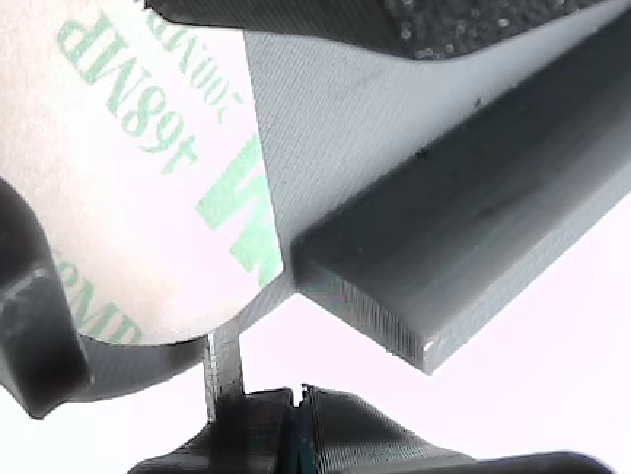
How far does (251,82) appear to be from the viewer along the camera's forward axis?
102 millimetres

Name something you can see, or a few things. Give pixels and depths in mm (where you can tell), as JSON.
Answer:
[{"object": "film", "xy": [127, 191]}, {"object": "tape strip", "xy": [83, 131], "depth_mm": 87}, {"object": "grey holder", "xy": [346, 104], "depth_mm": 115}]

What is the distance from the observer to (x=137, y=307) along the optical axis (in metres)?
0.102

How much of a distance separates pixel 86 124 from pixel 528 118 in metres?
0.070

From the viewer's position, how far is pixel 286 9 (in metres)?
0.065

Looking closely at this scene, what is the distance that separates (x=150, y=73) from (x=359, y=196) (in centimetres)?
4.1

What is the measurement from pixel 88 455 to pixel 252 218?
46 millimetres

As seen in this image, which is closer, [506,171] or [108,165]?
[108,165]

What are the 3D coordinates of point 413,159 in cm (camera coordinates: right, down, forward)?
(1.3, -1.0, 13.0)

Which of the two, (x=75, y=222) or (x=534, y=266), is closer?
(x=75, y=222)

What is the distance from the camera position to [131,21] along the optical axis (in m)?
0.086

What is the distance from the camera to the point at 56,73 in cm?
8.2

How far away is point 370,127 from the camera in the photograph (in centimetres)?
12.1

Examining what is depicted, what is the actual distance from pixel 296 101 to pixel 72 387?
0.048m

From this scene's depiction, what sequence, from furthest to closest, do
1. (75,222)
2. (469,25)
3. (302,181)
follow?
(302,181) > (75,222) > (469,25)

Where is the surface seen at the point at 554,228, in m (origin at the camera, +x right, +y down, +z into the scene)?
(0.030, -0.001, 0.123)

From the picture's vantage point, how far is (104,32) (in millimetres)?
84

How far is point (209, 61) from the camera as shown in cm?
9.5
